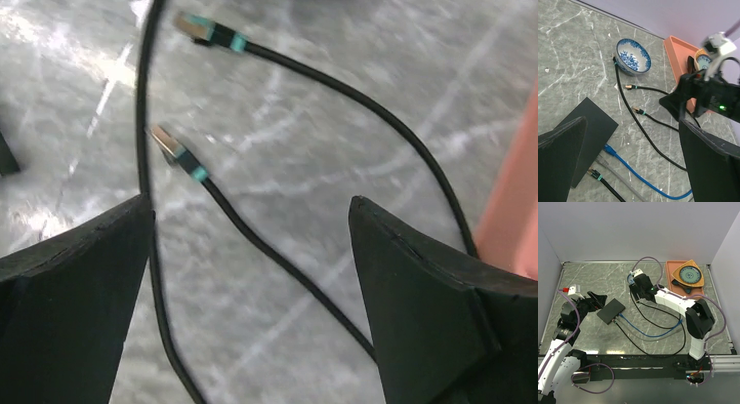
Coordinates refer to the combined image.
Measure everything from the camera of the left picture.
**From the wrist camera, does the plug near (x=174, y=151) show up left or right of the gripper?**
left

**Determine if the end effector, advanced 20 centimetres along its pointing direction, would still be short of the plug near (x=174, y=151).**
nope

